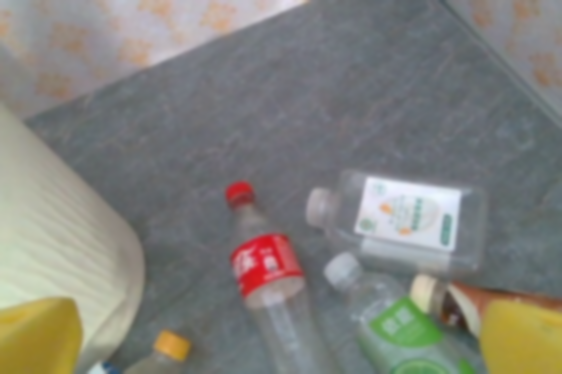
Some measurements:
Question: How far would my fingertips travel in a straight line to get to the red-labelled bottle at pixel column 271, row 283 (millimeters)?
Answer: 270

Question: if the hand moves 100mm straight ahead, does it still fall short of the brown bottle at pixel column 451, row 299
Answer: Yes.

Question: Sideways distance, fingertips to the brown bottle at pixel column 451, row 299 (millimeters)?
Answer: right by 143

